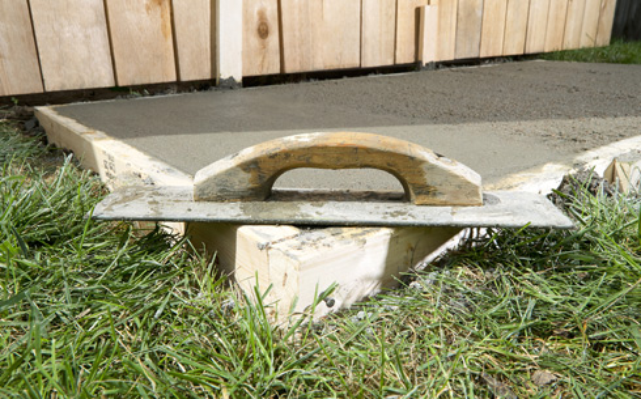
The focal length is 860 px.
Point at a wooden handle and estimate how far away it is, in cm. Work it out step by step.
Location: (338, 153)
Opposite edges: (202, 169), (479, 177)
Apparent size = √((479 − 202)² + (177 − 169)²) = 277 px
Physical size ≈ 23.1 cm
Distance from the camera = focal length × physical size ÷ apparent size = 860 × 23.1 ÷ 277 = 71.7 cm
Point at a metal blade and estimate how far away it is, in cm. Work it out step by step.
Location: (329, 211)
Opposite edges: (97, 207), (572, 223)
Apparent size = √((572 − 97)² + (223 − 207)²) = 475 px
Physical size ≈ 40.0 cm
Distance from the camera = focal length × physical size ÷ apparent size = 860 × 40.0 ÷ 475 = 72.4 cm
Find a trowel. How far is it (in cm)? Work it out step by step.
Location: (329, 207)
Opposite edges: (109, 195), (572, 223)
Apparent size = √((572 − 109)² + (223 − 195)²) = 464 px
Physical size ≈ 38.9 cm
Distance from the camera = focal length × physical size ÷ apparent size = 860 × 38.9 ÷ 464 = 72.1 cm
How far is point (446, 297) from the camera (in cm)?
70.3
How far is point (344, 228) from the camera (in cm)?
71.4
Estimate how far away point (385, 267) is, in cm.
72.2
